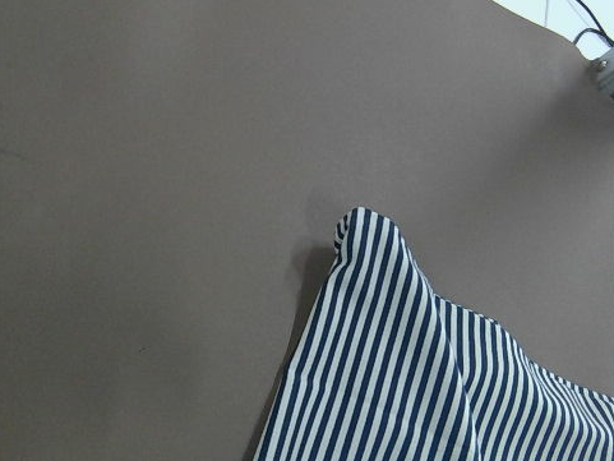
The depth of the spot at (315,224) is 302 mm.
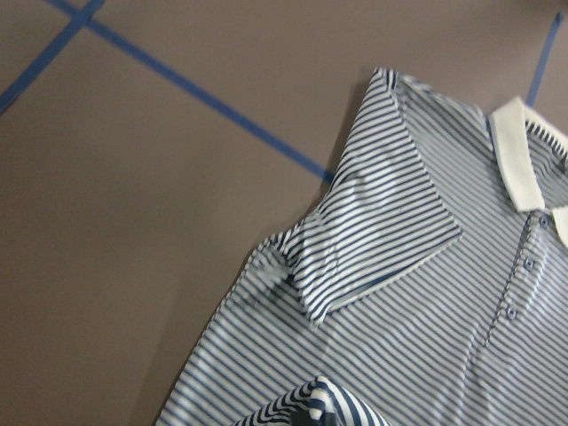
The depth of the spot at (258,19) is 379 mm.
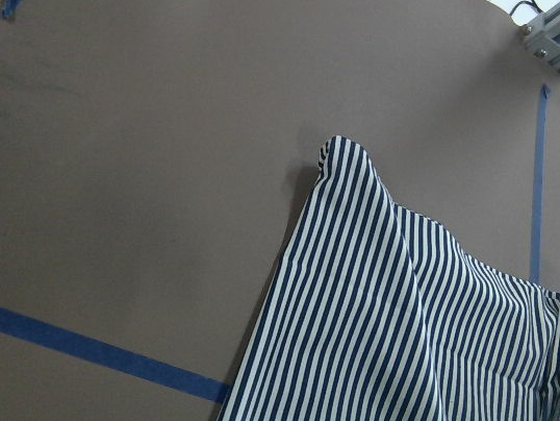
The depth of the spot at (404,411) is 280 mm.
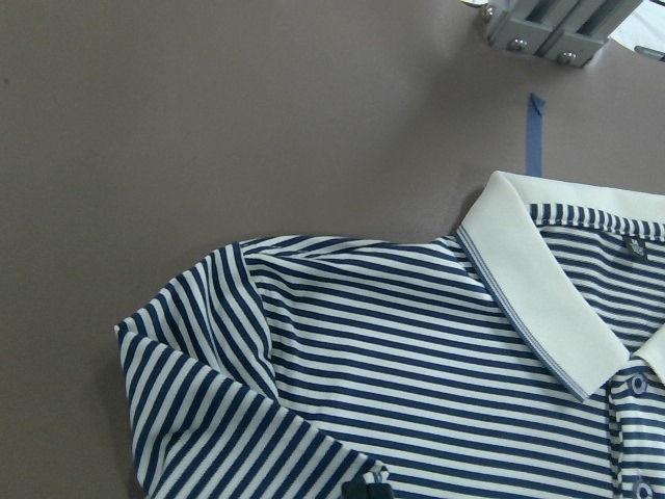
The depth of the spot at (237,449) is 179 mm.
